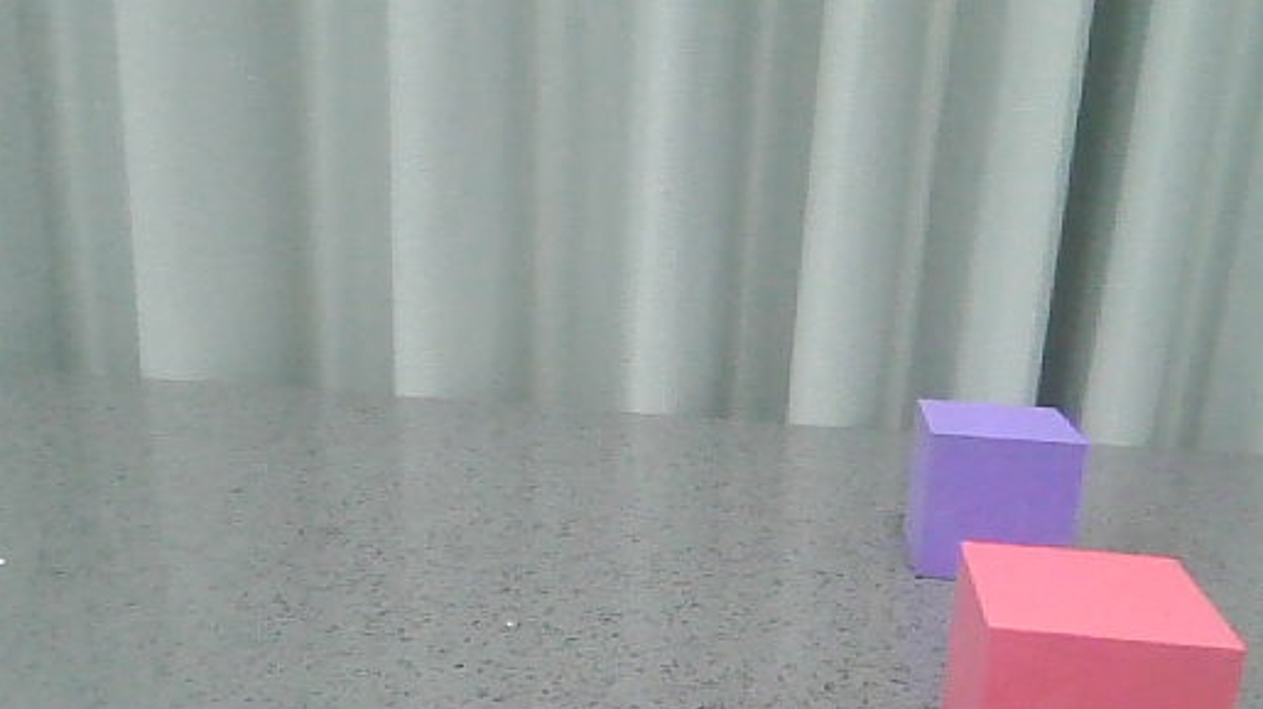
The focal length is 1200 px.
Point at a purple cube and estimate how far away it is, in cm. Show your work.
Position in the image: (999, 467)
Endpoints: (911, 486), (1079, 499)
Size in the image = sqrt((1079 - 911)**2 + (499 - 486)**2) = 169 px
Physical size ~ 6.6 cm
Depth = focal length * physical size / size in the image = 1200 * 6.6 / 169 = 46.9 cm
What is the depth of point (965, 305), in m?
0.707
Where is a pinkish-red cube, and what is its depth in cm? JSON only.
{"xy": [1090, 658], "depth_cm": 28.1}
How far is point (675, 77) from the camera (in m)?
0.643
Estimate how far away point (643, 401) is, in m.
0.703
